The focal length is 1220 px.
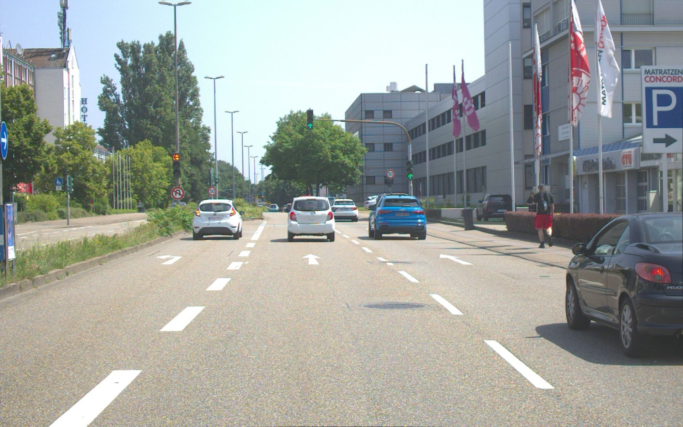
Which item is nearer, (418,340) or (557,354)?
(557,354)

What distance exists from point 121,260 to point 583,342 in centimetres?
1713

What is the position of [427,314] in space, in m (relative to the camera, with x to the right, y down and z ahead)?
(1.15, 1.36, 15.92)

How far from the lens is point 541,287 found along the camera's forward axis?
68.0ft

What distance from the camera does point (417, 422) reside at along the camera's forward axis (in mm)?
8314

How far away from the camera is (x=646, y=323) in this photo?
36.7ft

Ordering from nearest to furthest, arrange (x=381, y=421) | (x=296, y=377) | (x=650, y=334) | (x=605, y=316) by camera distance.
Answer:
(x=381, y=421)
(x=296, y=377)
(x=650, y=334)
(x=605, y=316)

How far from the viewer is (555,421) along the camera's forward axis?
8522mm

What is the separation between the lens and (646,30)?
2470 inches

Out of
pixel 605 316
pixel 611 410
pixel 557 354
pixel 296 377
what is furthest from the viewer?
pixel 605 316

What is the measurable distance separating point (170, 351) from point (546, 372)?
3.71 metres

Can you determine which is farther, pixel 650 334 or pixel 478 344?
pixel 478 344

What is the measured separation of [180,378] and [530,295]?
991 cm

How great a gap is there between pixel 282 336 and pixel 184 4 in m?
43.5

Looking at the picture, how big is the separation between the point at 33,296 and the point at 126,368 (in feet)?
26.3

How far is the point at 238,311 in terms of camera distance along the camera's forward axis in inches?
633

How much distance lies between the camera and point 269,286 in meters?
20.5

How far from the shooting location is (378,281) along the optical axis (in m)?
22.1

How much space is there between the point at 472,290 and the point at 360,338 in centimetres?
716

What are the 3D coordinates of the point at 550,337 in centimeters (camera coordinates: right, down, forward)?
(233, 141, 1344)

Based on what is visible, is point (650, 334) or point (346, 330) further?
point (346, 330)

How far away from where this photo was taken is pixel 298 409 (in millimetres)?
8774

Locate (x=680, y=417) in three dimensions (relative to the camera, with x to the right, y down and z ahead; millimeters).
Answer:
(2441, 1477, 8720)
